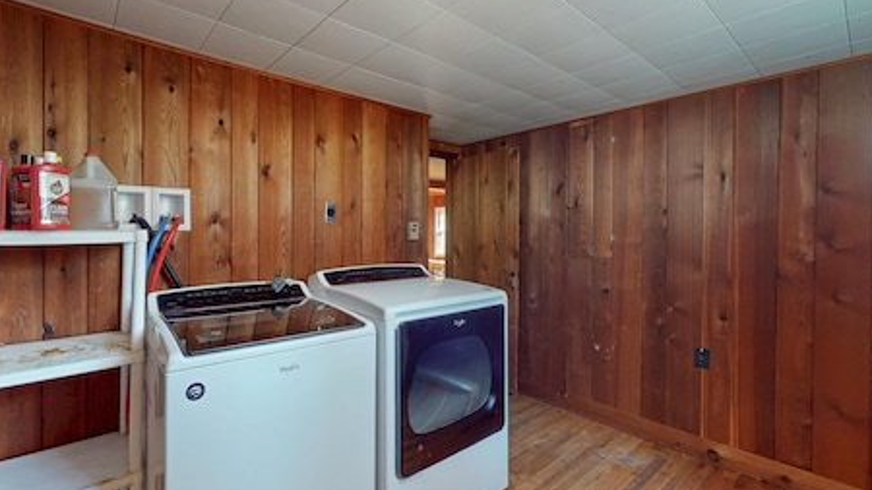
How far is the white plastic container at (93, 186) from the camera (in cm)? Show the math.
Opposite edges: (94, 152), (92, 229)
True span ≈ 27.9 cm
Span in the image = √((94 - 92)² + (229 - 152)²) = 77 px
Focal length ≈ 410 px
Distance from the camera = focal length × true span / span in the image = 410 × 27.9 / 77 = 148.6 cm
